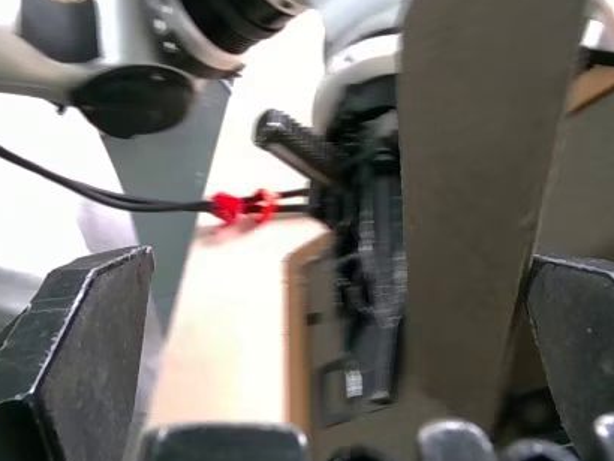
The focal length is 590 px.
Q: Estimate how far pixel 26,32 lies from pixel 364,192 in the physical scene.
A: 7.5 inches
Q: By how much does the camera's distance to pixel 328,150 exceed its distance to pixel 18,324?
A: 5.1 inches
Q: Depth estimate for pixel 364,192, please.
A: 7.4 inches
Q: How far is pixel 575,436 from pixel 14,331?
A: 3.0 inches
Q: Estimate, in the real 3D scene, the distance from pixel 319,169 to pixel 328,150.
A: 0.3 inches
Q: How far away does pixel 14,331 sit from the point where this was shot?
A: 2.7 inches
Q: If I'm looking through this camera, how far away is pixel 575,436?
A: 3.3 inches
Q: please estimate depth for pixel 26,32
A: 10.8 inches
